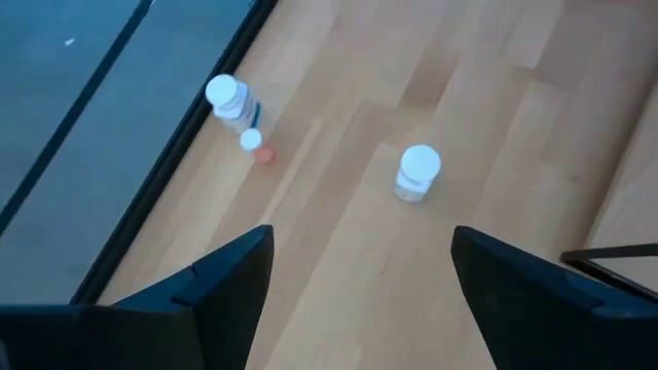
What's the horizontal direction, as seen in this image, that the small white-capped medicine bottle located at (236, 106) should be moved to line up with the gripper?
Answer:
right
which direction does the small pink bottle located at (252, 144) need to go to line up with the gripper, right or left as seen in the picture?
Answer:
right
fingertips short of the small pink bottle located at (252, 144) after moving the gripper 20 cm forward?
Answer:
yep
